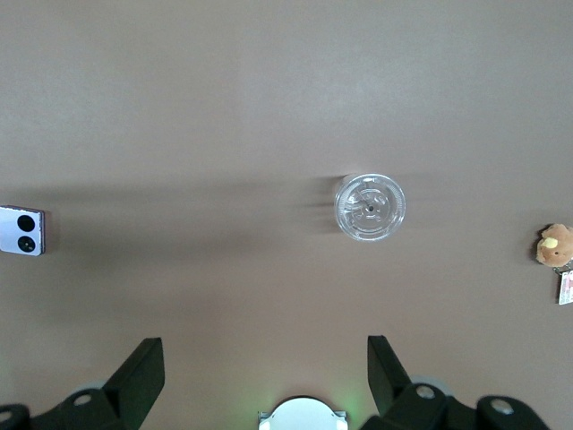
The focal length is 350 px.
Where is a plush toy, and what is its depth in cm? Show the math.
Position in the image: (556, 245)
Endpoints: (555, 224), (555, 266)
Size in pixels = 266 - 224 = 42 px
Real size ≈ 7.7 cm
Depth = focal length · real size / size in pixels = 350 · 7.7 / 42 = 64.2 cm
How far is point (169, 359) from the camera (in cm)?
70.3
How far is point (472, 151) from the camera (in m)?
0.599
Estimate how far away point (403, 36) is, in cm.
55.6
